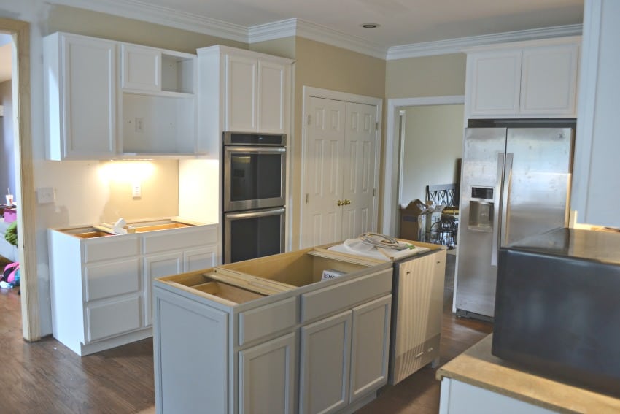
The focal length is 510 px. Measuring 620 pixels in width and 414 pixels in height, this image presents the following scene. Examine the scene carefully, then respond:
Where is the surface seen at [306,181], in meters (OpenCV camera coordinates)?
(-0.03, -0.25, 4.99)

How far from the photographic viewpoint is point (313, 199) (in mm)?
5082

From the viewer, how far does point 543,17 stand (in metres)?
4.25

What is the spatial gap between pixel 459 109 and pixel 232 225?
626 centimetres

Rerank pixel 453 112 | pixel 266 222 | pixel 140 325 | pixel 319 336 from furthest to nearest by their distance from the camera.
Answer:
pixel 453 112 > pixel 266 222 > pixel 140 325 > pixel 319 336

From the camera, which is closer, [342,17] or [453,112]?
[342,17]

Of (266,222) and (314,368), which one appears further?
(266,222)

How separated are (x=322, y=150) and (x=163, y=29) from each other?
184 cm

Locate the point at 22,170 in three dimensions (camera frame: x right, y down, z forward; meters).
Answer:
(-2.03, -0.26, 3.63)

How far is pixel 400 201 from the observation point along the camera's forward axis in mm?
7871

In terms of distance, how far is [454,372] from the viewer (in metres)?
1.61

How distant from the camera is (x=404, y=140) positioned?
7.84 m

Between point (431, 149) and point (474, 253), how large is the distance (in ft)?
14.1

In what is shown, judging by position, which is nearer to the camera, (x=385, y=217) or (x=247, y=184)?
(x=247, y=184)

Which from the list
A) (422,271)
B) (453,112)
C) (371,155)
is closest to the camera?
(422,271)

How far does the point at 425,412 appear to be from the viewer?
302 cm

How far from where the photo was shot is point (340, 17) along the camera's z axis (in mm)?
4426

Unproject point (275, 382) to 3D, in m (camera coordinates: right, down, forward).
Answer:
(-0.16, 0.81, 2.36)

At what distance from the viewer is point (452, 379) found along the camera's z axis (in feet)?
5.28

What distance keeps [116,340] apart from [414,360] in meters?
2.19

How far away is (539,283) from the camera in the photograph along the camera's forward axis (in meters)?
1.51

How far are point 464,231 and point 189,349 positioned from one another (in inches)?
117

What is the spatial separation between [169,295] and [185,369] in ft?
1.14
